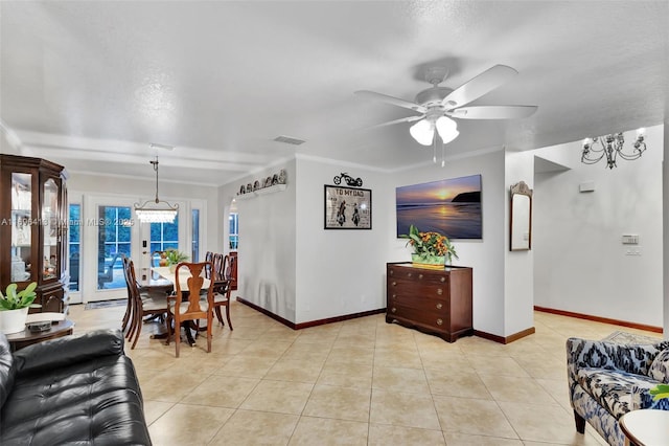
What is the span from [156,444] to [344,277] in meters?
3.13

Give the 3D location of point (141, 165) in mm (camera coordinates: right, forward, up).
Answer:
(-2998, 5172, 885)

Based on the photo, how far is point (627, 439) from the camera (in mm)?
1388

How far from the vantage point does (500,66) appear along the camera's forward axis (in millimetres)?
1465

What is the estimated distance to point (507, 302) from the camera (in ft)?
12.8

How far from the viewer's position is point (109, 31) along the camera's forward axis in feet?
5.51

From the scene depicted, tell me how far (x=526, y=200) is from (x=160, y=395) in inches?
173

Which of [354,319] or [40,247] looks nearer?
[40,247]

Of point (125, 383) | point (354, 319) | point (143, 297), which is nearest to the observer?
point (125, 383)

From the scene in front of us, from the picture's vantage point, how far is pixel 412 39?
1713 mm

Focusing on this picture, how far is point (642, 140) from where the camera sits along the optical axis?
160 inches

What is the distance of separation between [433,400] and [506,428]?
53 cm

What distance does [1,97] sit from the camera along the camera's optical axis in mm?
2514

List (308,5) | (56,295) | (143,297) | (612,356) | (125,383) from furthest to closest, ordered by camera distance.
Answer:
1. (143,297)
2. (56,295)
3. (612,356)
4. (125,383)
5. (308,5)

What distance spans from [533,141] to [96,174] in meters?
6.79

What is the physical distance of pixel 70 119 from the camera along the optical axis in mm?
3023

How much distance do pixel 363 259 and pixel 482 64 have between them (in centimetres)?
349

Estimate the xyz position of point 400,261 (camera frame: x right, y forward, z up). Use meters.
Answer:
(1.08, 5.43, -0.62)

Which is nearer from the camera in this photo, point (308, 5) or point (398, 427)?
point (308, 5)

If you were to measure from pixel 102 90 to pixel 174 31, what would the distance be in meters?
1.12

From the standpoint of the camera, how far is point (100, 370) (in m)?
1.96

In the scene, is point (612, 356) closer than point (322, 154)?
Yes

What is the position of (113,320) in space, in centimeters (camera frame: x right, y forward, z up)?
(-317, 477, -140)
